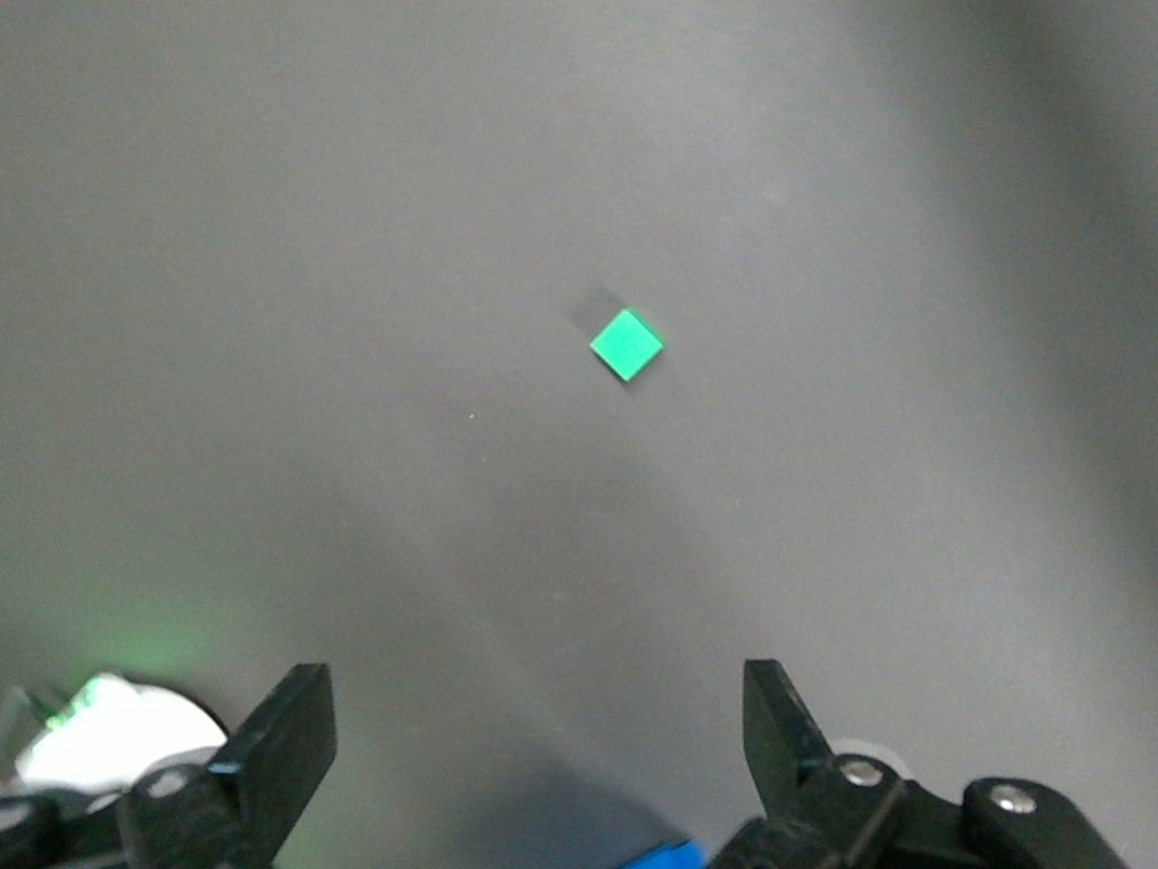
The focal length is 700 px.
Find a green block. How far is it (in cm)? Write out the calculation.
Position in the image: (625, 344)
Opposite edges: (607, 364), (646, 325)
Size in pixels = sqrt((646 - 607)^2 + (364 - 325)^2) = 55 px
Actual size: about 4.0 cm
Distance = focal length * actual size / size in pixels = 700 * 4.0 / 55 = 50.9 cm
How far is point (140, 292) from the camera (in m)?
0.55
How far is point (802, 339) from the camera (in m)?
0.49
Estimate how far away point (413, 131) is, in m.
0.50
